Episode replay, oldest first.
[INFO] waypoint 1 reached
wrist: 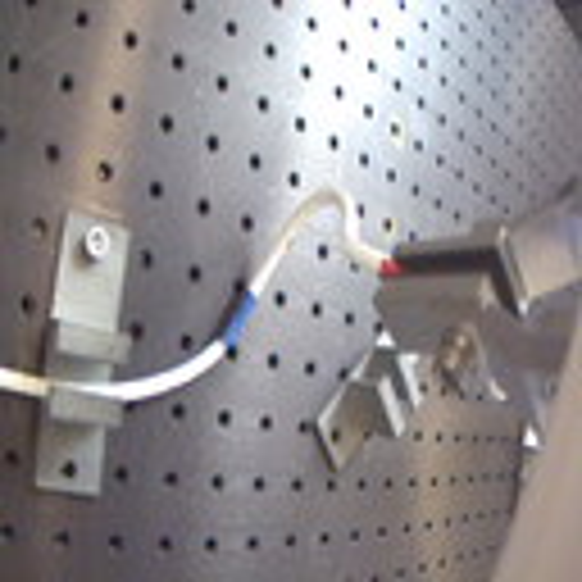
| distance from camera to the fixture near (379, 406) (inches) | 10.4 |
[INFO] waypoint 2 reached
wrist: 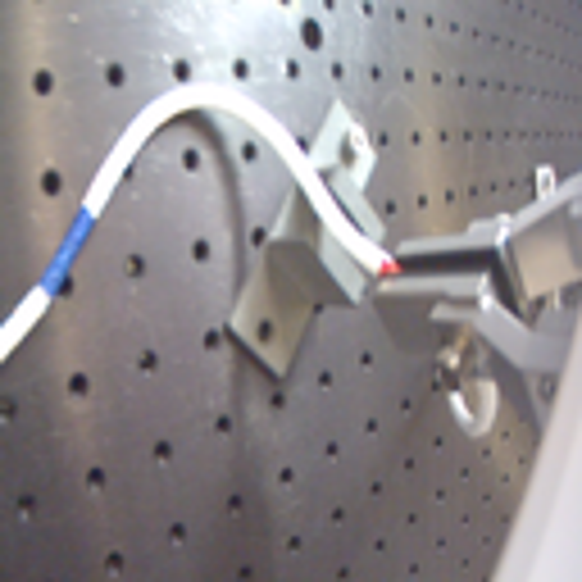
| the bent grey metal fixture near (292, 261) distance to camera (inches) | 7.0 |
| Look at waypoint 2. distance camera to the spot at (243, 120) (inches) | 6.6 |
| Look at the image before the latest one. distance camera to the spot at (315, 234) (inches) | 10.5 |
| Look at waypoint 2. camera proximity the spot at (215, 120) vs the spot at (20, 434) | spot at (20, 434) |
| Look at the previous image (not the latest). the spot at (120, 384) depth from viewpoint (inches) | 7.7 |
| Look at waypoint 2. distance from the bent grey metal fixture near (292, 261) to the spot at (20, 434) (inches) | 4.2 |
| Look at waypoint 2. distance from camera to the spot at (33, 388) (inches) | 5.3 |
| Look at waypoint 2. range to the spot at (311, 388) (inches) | 7.9 |
